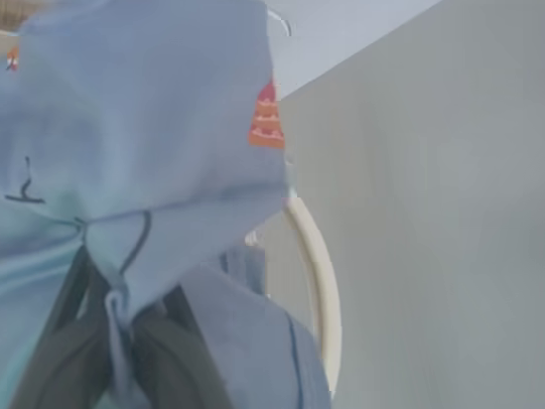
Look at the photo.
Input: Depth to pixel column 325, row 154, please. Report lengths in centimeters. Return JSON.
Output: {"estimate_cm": 47.5}
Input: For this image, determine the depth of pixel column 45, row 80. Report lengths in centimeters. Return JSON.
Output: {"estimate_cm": 9.0}
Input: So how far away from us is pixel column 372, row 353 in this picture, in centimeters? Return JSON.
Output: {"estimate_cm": 44.5}
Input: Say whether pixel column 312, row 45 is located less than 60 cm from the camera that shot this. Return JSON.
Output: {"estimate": true}
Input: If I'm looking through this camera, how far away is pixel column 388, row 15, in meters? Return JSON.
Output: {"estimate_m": 0.297}
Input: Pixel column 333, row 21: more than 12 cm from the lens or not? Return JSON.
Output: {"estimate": true}
